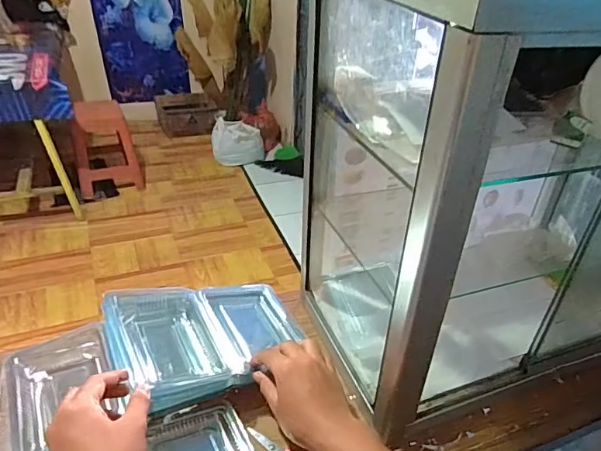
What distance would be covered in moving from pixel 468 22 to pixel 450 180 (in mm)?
111

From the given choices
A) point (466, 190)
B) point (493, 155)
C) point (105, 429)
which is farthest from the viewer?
point (493, 155)

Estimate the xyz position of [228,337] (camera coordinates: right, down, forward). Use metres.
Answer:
(-0.096, 0.158, 0.659)

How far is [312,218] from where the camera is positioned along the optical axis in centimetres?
67.5

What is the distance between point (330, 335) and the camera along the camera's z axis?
2.210 ft

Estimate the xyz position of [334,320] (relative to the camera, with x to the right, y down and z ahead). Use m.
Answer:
(0.053, 0.142, 0.687)

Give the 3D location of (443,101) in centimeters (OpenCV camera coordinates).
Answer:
(10.6, -8.9, 34.7)

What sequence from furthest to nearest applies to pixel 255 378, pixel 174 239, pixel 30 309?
pixel 174 239 > pixel 30 309 > pixel 255 378

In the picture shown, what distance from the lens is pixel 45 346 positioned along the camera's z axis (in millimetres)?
697

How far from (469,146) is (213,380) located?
0.431 metres

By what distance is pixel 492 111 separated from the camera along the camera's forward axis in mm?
345

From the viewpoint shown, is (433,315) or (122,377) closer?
(433,315)

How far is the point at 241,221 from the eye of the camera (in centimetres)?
286.7

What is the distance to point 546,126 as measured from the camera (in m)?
0.517

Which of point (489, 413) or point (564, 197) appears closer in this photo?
point (489, 413)

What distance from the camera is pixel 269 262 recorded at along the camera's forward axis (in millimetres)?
2609

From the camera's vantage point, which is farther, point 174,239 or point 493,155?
point 174,239

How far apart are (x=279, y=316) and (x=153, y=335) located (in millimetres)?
179

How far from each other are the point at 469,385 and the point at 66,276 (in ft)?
7.414

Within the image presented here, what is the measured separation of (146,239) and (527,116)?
8.170 feet

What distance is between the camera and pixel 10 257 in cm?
254.1

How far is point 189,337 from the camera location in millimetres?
661

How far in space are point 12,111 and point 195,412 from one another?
240.0 centimetres
